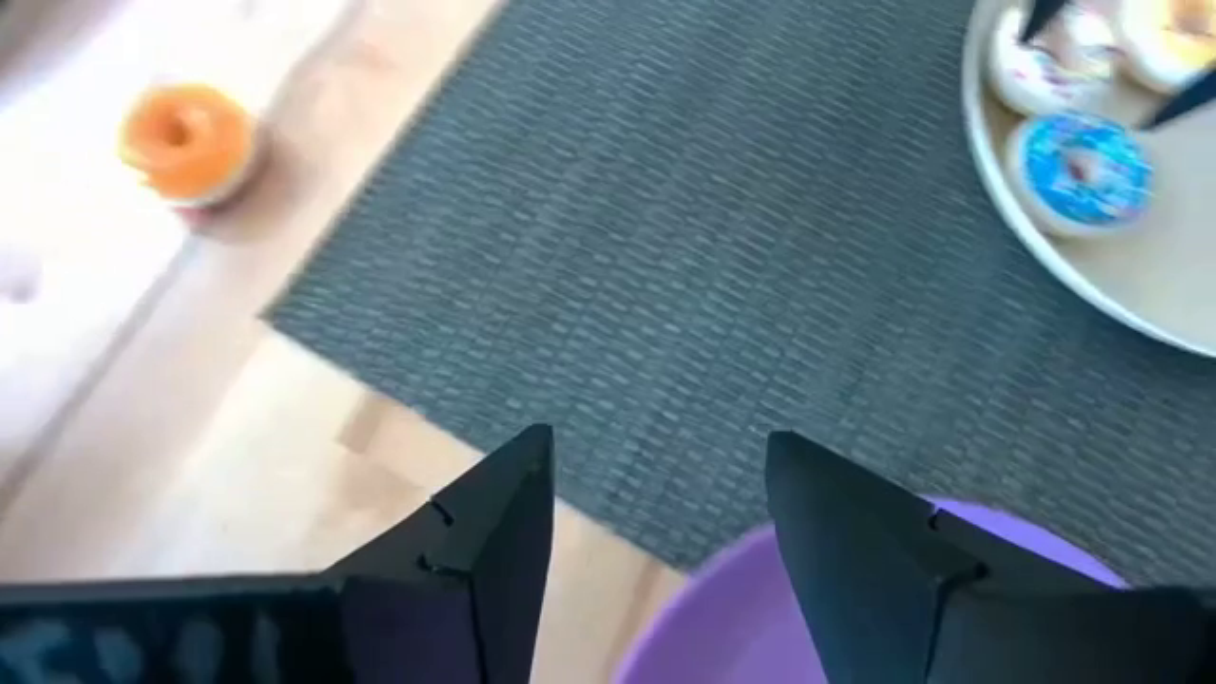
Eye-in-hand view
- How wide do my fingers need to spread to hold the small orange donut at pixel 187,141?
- 1.8 inches.
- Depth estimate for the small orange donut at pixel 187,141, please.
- 9.0 inches.
